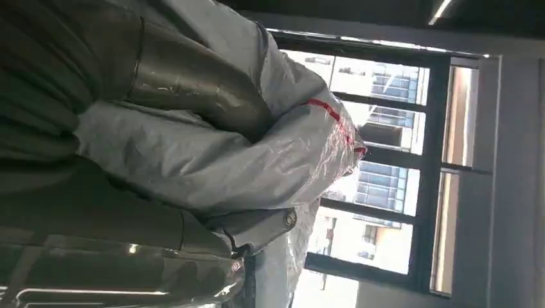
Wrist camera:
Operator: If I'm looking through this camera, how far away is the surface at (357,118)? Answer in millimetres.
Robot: about 2714mm
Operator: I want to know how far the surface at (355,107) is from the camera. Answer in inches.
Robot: about 107.7in
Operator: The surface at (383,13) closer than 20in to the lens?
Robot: yep
